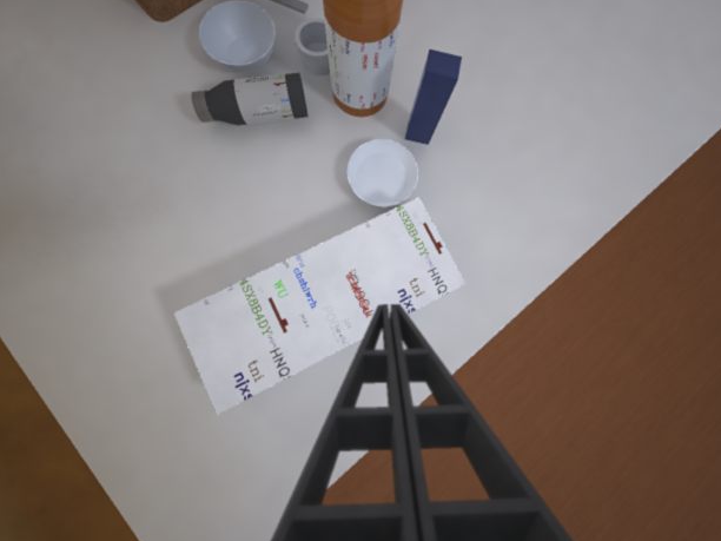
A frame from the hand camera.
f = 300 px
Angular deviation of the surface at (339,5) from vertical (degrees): 31
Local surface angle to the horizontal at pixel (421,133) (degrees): 90
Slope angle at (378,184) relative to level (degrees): 0
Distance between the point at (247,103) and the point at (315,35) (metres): 0.13
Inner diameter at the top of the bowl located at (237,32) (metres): 0.08
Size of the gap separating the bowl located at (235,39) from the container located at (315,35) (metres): 0.02
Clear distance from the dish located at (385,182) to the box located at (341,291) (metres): 0.01
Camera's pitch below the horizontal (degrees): 83
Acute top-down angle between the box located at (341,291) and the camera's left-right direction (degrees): 27
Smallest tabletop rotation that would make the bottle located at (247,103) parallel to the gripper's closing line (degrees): 10
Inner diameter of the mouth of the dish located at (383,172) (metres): 0.08
